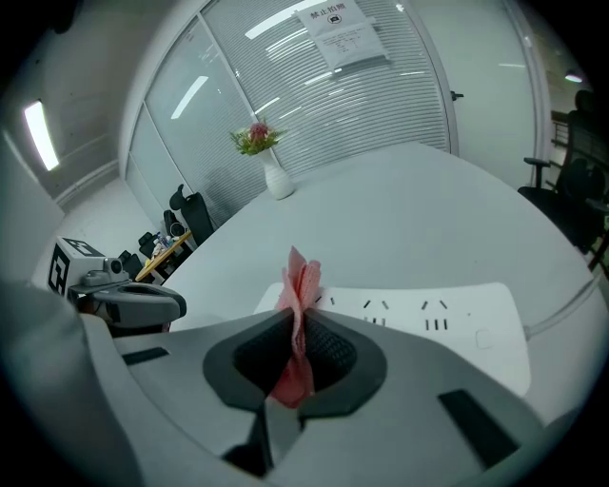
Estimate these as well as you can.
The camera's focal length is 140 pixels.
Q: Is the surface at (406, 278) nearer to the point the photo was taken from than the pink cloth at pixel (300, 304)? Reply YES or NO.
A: NO.
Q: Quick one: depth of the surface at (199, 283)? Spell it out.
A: Thirty-one centimetres.
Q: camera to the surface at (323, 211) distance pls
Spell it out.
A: Thirty-three centimetres.
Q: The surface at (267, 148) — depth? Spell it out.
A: Forty-nine centimetres.
